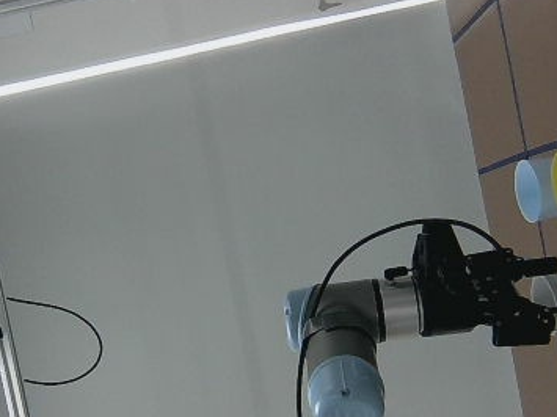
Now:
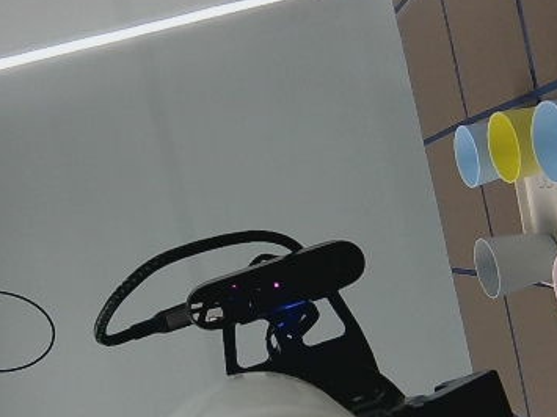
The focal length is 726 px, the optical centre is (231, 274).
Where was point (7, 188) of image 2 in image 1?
[56, 202]
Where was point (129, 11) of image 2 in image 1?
[183, 31]
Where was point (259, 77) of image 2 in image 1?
[309, 99]
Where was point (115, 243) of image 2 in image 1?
[160, 259]
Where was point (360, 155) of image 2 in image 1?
[408, 180]
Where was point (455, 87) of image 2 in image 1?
[514, 118]
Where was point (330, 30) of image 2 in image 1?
[382, 54]
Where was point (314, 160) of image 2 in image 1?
[361, 183]
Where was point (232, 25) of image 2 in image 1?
[285, 47]
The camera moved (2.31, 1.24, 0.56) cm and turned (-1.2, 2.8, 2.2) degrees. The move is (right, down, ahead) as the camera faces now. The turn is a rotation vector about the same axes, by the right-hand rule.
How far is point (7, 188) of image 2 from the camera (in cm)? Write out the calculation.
Same point in image 1: (56, 202)
Lens distortion: small
With the camera's turn undone = (56, 202) rotated by (1.2, -2.8, -2.2) degrees = (15, 193)
Shift in x = 15 - 7 = 8 px, too small to triangulate
Estimated depth ~ 226.3 cm
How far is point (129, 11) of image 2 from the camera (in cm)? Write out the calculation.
Same point in image 1: (183, 31)
Lens distortion: small
With the camera's turn undone = (183, 31) rotated by (1.2, -2.8, -2.2) degrees = (137, 16)
Shift in x = 137 - 129 = 8 px, too small to triangulate
Estimated depth ~ 219.8 cm
